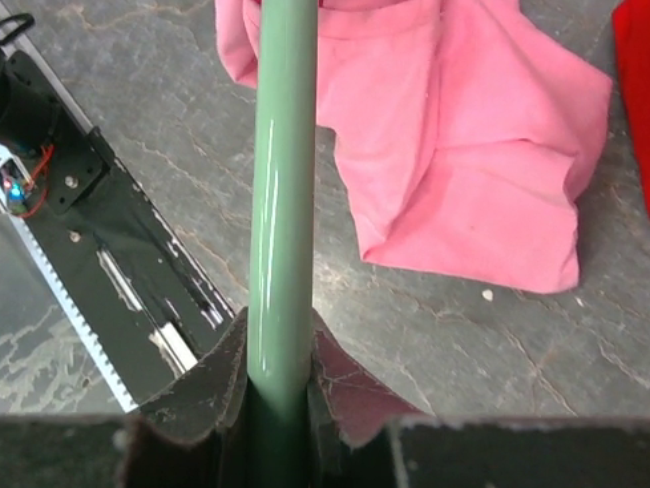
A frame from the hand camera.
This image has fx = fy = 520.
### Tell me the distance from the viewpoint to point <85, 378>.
About 0.434 metres

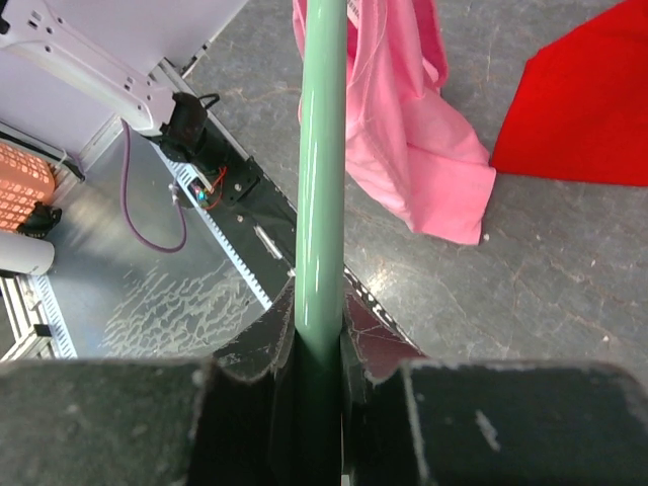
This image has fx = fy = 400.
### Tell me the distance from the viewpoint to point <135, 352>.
About 0.640 metres

